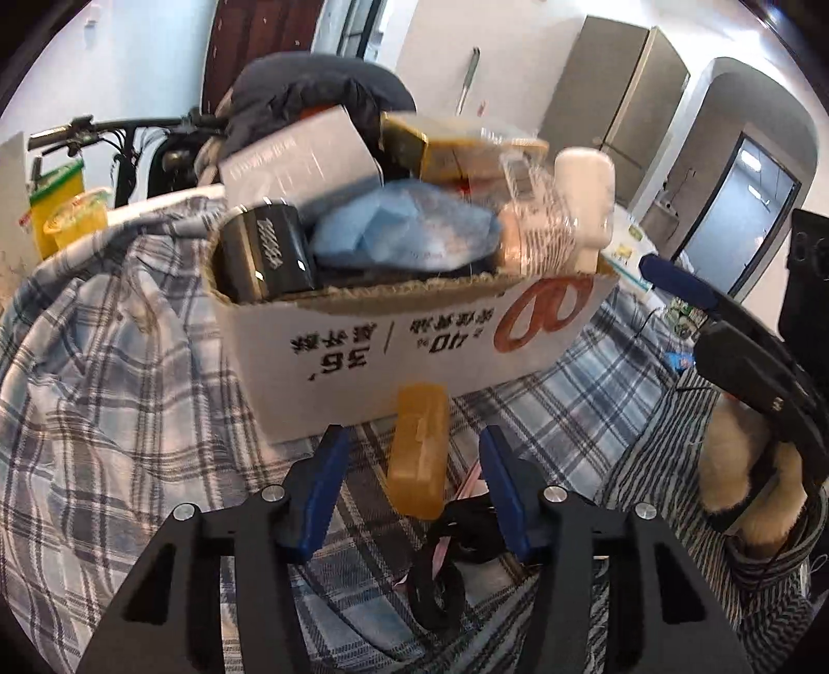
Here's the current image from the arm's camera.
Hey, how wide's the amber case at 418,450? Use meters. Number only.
0.024
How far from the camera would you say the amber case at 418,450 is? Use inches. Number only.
4.9
